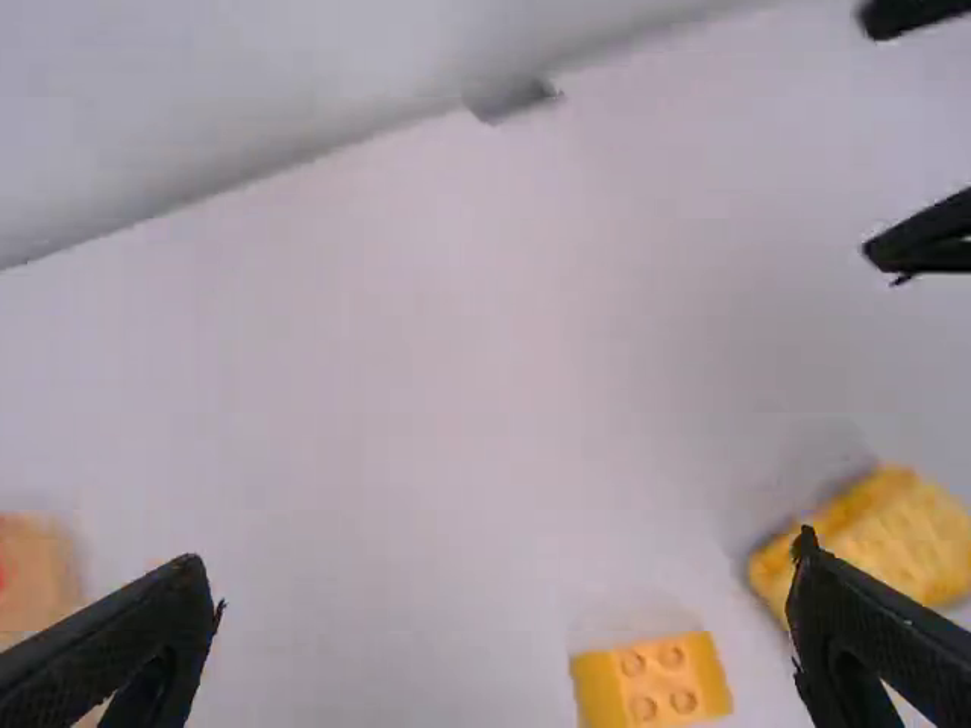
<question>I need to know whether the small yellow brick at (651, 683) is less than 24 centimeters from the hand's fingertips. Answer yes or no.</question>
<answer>Yes.</answer>
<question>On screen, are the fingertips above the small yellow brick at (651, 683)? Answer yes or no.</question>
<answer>Yes.</answer>
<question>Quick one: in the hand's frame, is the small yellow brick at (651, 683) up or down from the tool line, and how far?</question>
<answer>14.5 centimeters down.</answer>
